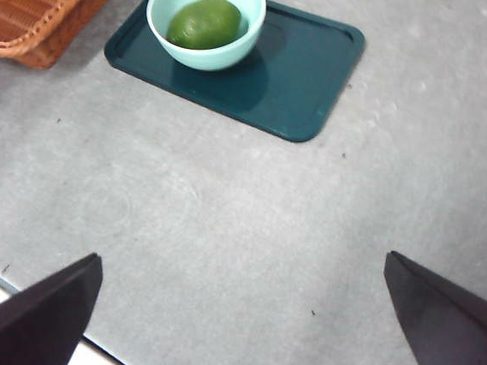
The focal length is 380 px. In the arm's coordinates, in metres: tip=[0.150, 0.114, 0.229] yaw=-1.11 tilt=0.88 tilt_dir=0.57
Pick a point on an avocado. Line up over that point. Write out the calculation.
Avocado: at (205, 22)
Where the gripper would land: (275, 337)
Gap right in the picture: about -0.057 m
Gap up in the picture: about 0.281 m
Picture right, in the arm's axes = (cos(yaw), sin(yaw)) = (cos(-1.11), sin(-1.11)) = (0.445, -0.896)
Picture up, in the arm's axes = (-sin(yaw), cos(yaw)) = (0.896, 0.445)
Move = gap right * picture right + gap up * picture up = -0.057 * (0.445, -0.896) + 0.281 * (0.896, 0.445) = (0.226, 0.176) m
New position = tip + move = (0.150, 0.114) + (0.226, 0.176) = (0.376, 0.290) m
Length of the move = sqrt(0.226^2 + 0.176^2) = 0.286 m
Already lined up (within 0.02 m)? 0.286 >= 0.02, so no
